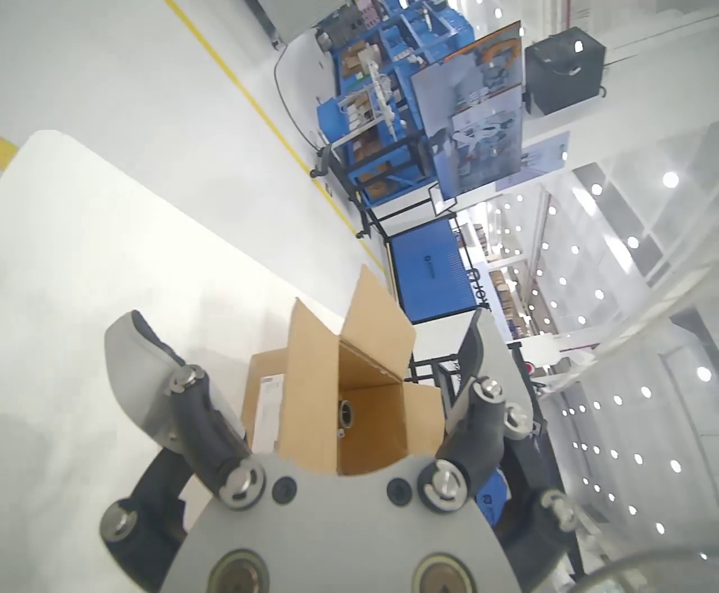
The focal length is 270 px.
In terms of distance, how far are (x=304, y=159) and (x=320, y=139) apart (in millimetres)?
643

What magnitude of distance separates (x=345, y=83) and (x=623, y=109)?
323.7cm

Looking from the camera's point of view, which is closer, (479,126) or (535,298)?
(479,126)

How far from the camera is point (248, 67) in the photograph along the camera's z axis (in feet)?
5.990

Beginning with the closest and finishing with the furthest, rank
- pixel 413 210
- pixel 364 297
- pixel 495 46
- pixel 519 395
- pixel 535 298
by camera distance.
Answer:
1. pixel 519 395
2. pixel 364 297
3. pixel 495 46
4. pixel 413 210
5. pixel 535 298

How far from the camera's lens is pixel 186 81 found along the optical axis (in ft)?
4.243

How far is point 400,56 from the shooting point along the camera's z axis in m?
3.009

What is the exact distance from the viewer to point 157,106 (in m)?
1.101

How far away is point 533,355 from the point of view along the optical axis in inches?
162.05

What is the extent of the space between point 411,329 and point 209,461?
563 mm

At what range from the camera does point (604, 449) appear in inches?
150.07

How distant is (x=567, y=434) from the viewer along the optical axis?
4301mm

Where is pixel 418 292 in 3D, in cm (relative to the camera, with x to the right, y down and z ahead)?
(99.7, -11.9, 359.9)

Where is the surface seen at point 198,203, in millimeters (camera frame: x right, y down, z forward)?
(-653, -442, 1190)

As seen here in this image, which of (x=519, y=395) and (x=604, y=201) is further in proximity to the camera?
(x=604, y=201)

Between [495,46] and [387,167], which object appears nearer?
[495,46]

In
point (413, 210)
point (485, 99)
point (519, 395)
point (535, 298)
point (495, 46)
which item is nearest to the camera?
point (519, 395)

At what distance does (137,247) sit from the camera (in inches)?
11.85

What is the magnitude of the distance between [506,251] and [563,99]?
2.737m

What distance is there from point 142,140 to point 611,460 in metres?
6.302

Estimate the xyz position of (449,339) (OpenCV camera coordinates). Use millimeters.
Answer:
(1260, 457, 3199)

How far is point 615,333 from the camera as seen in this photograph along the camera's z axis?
3732 mm

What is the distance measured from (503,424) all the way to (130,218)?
0.391 meters
